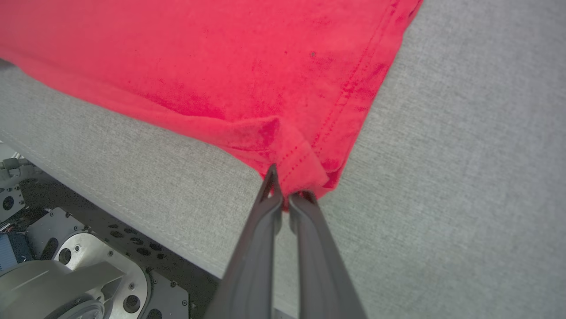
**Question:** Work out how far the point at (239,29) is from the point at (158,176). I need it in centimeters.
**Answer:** 12 centimetres

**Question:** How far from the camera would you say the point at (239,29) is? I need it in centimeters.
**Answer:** 15 centimetres

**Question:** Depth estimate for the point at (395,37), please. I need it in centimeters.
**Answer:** 14 centimetres

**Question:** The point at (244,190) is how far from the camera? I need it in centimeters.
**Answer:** 14 centimetres

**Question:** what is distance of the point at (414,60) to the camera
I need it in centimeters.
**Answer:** 14 centimetres

